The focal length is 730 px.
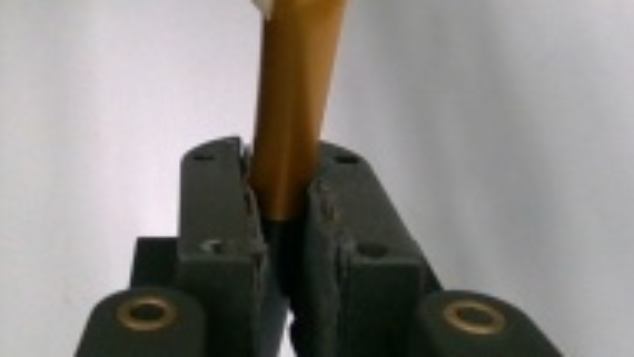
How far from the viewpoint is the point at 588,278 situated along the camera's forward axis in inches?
8.03

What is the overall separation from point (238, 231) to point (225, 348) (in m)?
0.013

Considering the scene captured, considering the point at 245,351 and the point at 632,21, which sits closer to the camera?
the point at 245,351

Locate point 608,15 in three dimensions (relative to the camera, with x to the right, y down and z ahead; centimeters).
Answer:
(8.7, -5.0, 23.5)

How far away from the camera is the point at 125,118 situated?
8.27 inches

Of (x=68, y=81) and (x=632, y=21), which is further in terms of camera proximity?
(x=632, y=21)

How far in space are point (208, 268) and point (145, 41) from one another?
158 millimetres

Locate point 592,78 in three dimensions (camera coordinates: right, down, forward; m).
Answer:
(0.079, -0.030, 0.226)

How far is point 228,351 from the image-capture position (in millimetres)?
79

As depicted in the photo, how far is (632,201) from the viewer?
0.213m

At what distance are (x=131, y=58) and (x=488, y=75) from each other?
10.7 centimetres

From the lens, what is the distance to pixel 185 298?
7.3 centimetres

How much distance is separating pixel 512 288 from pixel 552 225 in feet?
0.071

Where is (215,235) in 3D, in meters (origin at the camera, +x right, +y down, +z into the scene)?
(-0.012, 0.006, 0.082)

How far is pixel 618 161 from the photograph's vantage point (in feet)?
0.712

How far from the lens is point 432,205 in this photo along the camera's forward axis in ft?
0.682

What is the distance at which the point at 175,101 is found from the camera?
8.41 inches

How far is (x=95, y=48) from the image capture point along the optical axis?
0.218 meters

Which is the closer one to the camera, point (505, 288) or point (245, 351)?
point (245, 351)

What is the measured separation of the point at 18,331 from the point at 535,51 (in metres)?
0.170

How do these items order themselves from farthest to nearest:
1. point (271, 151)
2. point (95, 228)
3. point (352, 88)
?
1. point (352, 88)
2. point (95, 228)
3. point (271, 151)

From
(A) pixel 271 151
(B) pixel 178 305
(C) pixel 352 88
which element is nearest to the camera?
(B) pixel 178 305

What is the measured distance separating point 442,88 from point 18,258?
132 mm
